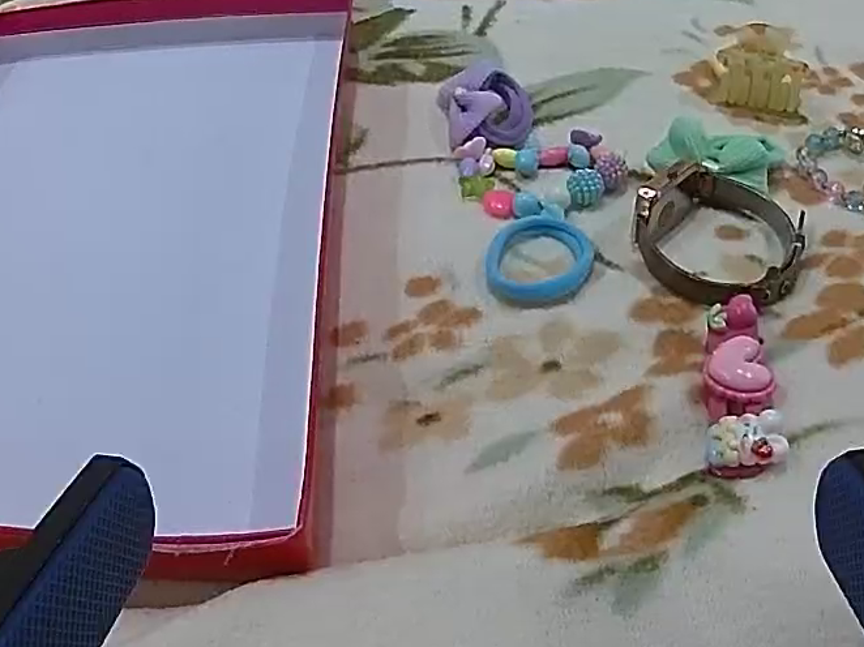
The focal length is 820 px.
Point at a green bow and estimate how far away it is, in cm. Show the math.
Position in the image: (745, 157)
Edge pixels: (663, 142), (776, 165)
Apparent size = sqrt((776 - 663)^2 + (165 - 142)^2) = 115 px
Actual size: about 4.6 cm
Depth = focal length * actual size / apparent size = 820 * 4.6 / 115 = 32.8 cm
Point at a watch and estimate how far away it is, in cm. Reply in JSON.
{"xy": [687, 187], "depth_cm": 29.7}
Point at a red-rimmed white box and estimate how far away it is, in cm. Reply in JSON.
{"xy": [78, 251], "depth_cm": 28.0}
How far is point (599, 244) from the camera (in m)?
0.280
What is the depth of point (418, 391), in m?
0.236
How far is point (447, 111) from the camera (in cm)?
34.4
